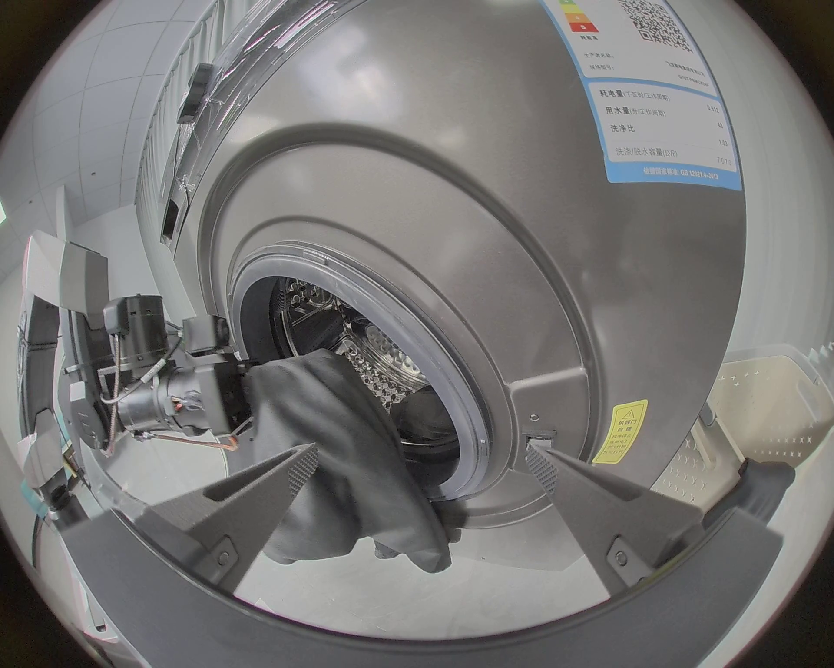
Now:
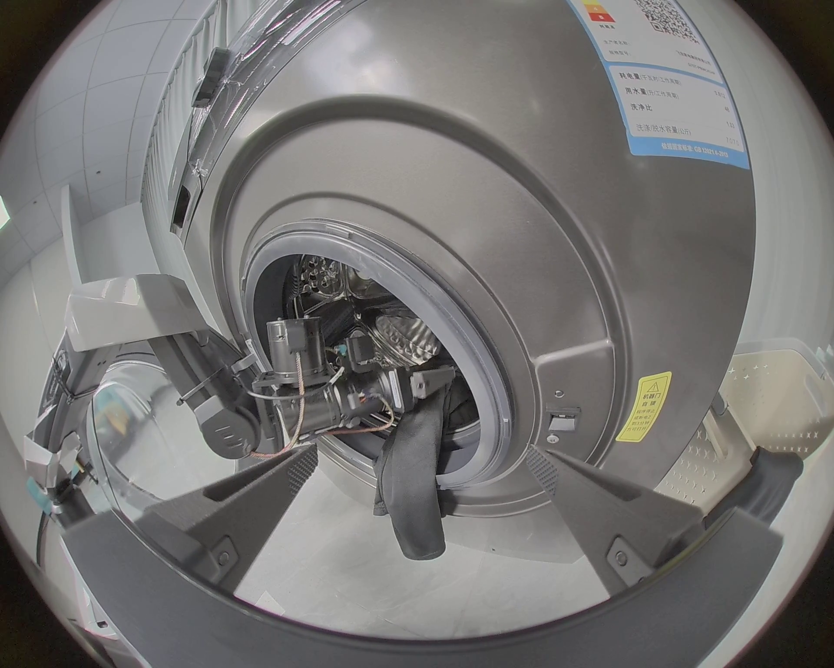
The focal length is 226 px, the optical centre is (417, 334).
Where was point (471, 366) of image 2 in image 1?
[446, 390]
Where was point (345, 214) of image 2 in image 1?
[322, 239]
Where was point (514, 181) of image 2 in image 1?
[484, 212]
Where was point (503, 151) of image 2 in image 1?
[473, 181]
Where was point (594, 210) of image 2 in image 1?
[566, 242]
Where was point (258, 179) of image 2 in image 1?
[241, 199]
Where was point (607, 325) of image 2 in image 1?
[580, 353]
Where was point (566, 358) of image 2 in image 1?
[540, 384]
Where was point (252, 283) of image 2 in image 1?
[238, 299]
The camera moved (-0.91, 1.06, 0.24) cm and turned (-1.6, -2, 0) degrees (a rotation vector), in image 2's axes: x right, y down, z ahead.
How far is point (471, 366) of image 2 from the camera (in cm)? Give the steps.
Match in image 1: (446, 390)
Lens distortion: small
With the camera's turn undone = (446, 390) rotated by (1.6, 2, 0) degrees = (454, 384)
Parallax in y = 384 − 366 = 18 px
Pixels from centre = 384 − 334 = 50 px
Depth = (focal length × move down − pixels from centre × move ahead) / parallax = (226 × 1.06 − 50 × 0.24) / 18 = (239.56 − 12) / 18 = 227.56 / 18 = 12.6 cm
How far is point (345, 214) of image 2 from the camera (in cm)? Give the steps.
Match in image 1: (322, 239)
Lens distortion: too large to triangulate
Estimated depth ≈ 12.0 cm
